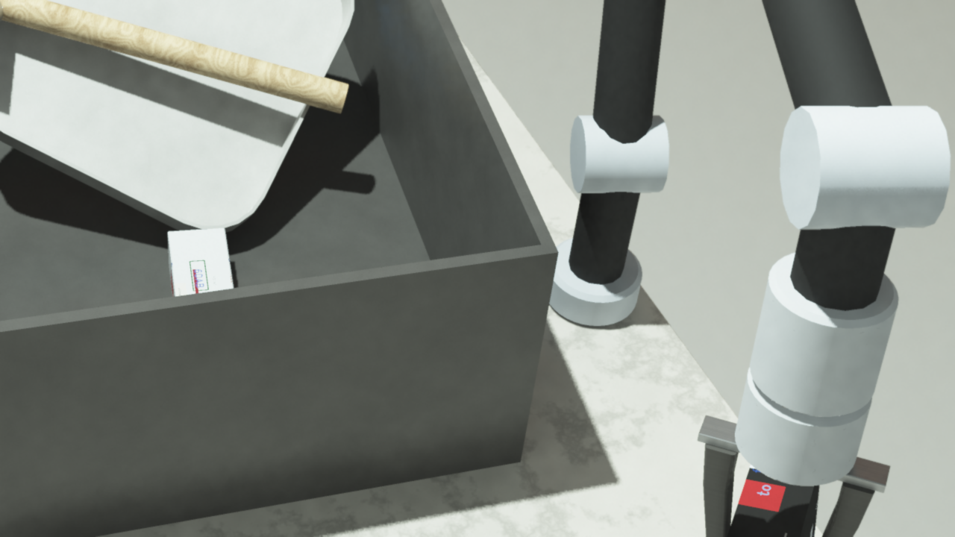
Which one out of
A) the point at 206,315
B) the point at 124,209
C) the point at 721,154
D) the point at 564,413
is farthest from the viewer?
the point at 721,154

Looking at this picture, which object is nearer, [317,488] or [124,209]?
[317,488]

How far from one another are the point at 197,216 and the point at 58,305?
0.139 metres

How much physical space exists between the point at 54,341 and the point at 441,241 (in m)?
0.409

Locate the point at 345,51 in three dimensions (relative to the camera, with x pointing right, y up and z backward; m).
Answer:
(-0.123, 0.203, -1.662)

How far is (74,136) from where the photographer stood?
56.98 inches

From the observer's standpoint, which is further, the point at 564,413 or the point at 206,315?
the point at 564,413

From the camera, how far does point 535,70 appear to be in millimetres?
3193

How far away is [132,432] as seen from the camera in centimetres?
118.4

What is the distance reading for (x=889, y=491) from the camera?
257.5 cm

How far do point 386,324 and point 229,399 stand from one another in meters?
0.117

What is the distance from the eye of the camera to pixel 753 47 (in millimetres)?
3306

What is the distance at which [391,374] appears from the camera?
1220 millimetres

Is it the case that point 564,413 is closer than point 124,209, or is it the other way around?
point 564,413

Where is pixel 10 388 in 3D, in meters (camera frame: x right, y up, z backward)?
(-0.294, -0.075, -1.120)

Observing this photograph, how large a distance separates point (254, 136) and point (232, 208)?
0.064 meters

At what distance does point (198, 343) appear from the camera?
3.747 ft

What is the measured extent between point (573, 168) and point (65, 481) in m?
0.450

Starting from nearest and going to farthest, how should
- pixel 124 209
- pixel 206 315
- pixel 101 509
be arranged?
pixel 206 315 < pixel 101 509 < pixel 124 209

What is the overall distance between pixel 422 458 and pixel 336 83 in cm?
33.5

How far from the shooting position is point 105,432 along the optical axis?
1.176 m

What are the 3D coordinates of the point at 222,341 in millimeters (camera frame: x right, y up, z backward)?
(-164, -47, -1147)

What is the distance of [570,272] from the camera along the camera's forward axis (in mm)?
1435
